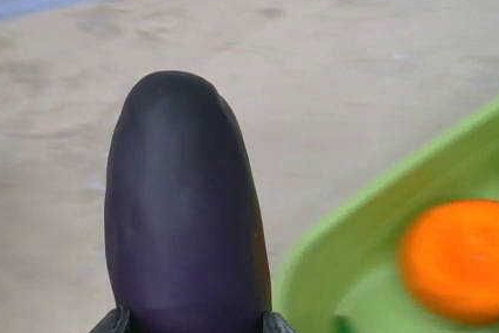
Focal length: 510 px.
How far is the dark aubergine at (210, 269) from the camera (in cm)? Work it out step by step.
Real size ≈ 4.4 cm
Endpoints: (111, 284), (266, 262)
Apparent size = √((266 − 111)² + (284 − 262)²) = 157 px
Distance = focal length × real size ÷ apparent size = 510 × 4.4 ÷ 157 = 14.3 cm
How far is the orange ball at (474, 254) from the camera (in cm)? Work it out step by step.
Real size ≈ 7.3 cm
Endpoints: (461, 202), (491, 322)
Apparent size = √((491 − 461)² + (322 − 202)²) = 124 px
Distance = focal length × real size ÷ apparent size = 510 × 7.3 ÷ 124 = 30.0 cm
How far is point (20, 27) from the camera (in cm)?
61.4
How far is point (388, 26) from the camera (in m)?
0.44
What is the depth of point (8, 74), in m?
0.59
